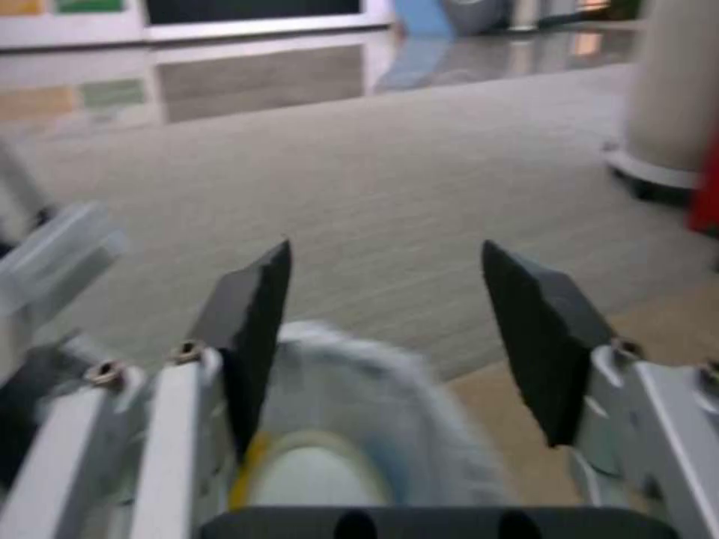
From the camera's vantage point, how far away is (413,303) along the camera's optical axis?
0.867 meters

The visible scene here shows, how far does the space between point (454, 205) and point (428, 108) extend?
1.133m

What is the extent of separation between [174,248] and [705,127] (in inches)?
65.41

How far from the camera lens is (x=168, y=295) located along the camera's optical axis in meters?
0.929

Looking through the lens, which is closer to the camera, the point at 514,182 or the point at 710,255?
the point at 710,255

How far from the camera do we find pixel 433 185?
4.529 feet

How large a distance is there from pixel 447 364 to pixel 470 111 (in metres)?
1.745

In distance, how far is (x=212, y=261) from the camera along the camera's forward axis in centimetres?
103.6

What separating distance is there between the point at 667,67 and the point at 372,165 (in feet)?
3.369

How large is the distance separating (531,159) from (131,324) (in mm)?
1513

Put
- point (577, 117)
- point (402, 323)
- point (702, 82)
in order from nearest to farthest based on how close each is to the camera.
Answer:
point (402, 323), point (702, 82), point (577, 117)

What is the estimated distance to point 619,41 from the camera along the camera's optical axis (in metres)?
3.833

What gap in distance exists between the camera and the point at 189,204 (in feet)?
4.260

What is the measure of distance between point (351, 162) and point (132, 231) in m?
0.865

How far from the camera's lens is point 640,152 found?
125.1 cm

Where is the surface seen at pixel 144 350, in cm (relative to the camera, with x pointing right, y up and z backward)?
(-48.3, -13.8, -79.6)

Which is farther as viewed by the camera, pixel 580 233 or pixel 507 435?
pixel 580 233

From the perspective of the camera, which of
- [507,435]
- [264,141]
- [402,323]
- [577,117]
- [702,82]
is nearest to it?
[507,435]

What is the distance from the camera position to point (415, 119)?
2071mm

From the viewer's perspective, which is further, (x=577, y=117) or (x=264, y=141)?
(x=577, y=117)

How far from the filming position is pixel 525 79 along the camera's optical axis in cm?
277.7

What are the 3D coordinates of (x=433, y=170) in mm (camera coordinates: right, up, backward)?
(304, 309, -1493)

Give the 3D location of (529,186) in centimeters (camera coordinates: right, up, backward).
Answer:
(63.5, 23.3, -133.3)
